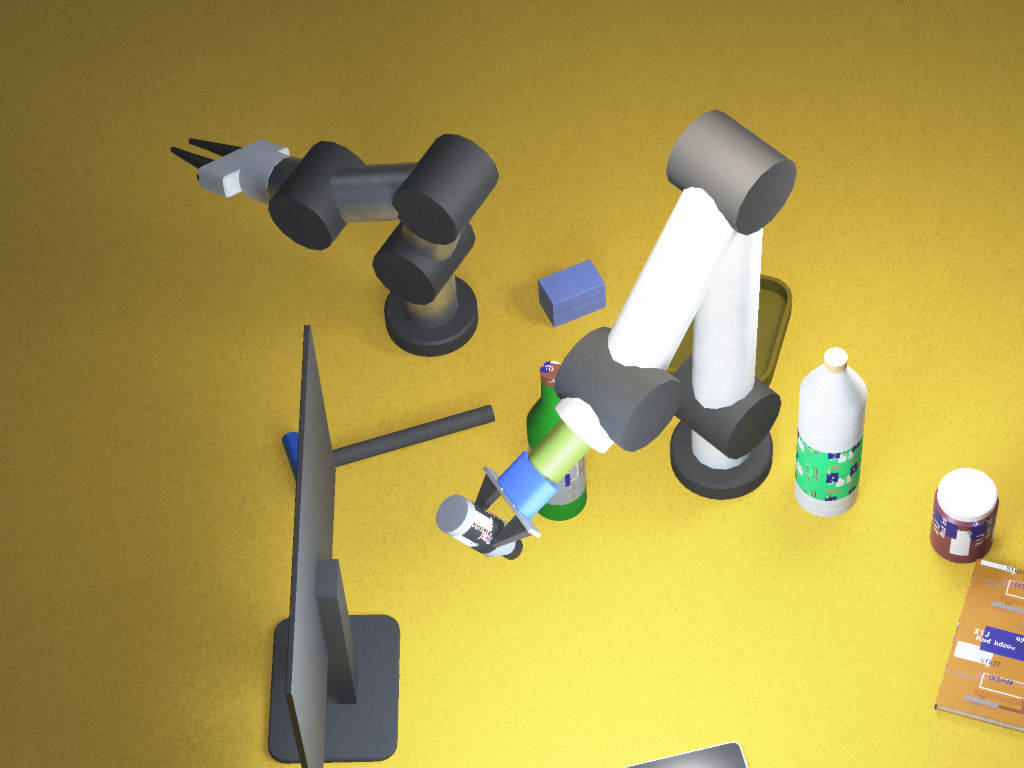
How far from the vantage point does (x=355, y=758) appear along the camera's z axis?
12.308ft

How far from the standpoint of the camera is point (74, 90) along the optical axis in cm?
447.0

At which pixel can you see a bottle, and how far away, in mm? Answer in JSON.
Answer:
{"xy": [474, 527], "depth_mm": 3553}

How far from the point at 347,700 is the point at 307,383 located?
480 mm

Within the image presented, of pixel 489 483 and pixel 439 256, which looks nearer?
pixel 489 483

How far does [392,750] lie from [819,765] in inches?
21.83

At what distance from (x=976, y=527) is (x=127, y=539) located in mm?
1158

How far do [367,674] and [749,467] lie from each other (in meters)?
0.600

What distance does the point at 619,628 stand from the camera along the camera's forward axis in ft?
12.657

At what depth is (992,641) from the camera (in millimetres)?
3803

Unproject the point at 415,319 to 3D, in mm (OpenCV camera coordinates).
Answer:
(-138, -92, 4116)

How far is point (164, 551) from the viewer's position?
3.964 meters

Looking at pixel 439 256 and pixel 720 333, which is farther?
pixel 439 256

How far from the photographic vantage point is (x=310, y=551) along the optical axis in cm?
353.6

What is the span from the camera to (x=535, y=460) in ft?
11.673

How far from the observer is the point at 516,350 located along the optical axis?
4.136 meters

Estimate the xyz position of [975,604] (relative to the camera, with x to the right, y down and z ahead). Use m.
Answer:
(0.617, 0.294, 3.837)

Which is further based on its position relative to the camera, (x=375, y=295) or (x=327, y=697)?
(x=375, y=295)
